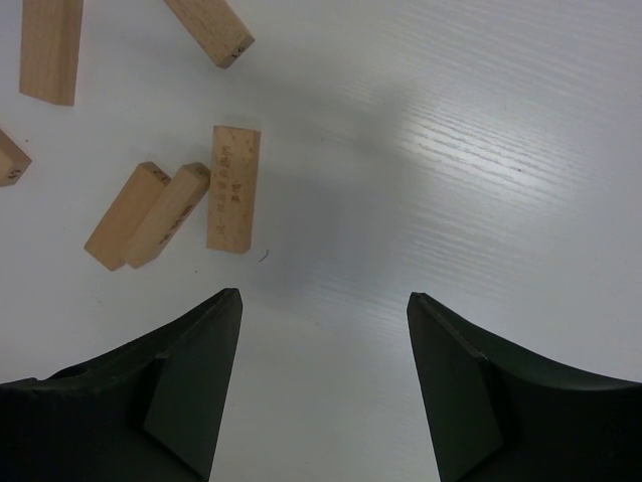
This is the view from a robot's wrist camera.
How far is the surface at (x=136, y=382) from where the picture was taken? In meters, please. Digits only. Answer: 0.071
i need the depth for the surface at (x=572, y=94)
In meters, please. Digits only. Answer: 0.208
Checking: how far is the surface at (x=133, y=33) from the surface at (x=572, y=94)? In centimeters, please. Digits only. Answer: 25.0
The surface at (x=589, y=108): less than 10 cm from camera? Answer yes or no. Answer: no
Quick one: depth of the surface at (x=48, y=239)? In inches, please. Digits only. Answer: 11.1
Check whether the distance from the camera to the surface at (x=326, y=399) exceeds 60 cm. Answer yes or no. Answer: no
